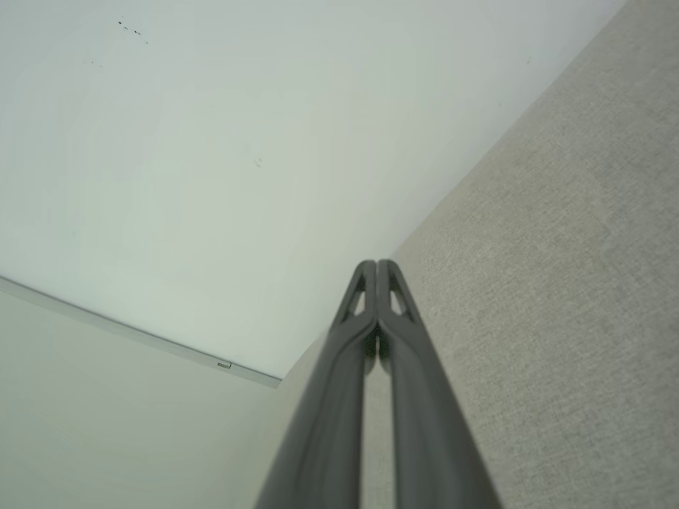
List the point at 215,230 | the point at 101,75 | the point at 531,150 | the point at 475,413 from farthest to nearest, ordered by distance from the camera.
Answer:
1. the point at 215,230
2. the point at 101,75
3. the point at 531,150
4. the point at 475,413

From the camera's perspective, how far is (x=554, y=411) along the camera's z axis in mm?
177

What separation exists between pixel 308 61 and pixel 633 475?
1.922ft

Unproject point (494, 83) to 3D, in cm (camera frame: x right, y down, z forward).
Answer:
(23.5, -26.2, 50.1)

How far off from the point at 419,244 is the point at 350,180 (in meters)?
0.251

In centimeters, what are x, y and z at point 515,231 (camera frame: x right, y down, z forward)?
(14.4, -1.9, 27.1)

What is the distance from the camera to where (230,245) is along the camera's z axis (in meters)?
0.784

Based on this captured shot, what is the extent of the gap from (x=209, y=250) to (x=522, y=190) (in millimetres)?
685

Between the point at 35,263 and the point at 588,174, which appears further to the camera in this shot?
the point at 35,263

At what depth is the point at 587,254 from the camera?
200 mm

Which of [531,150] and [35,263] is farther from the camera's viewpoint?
[35,263]

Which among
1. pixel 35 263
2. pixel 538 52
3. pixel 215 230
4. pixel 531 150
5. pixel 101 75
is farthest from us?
pixel 35 263

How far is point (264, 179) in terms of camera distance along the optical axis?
2.200 feet

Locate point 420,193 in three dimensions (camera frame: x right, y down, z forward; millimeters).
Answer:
(151, -115, 633)

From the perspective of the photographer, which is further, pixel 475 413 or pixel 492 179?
pixel 492 179

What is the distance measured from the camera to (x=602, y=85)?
0.851 feet

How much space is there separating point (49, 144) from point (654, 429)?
93.9cm

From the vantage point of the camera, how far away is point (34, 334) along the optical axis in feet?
2.853

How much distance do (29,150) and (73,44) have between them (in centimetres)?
26.2

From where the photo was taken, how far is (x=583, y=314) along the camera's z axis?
0.185 m

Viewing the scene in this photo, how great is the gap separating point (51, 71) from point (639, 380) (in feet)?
2.843

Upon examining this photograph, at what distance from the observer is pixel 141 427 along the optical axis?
888 mm

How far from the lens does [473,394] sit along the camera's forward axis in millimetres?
233
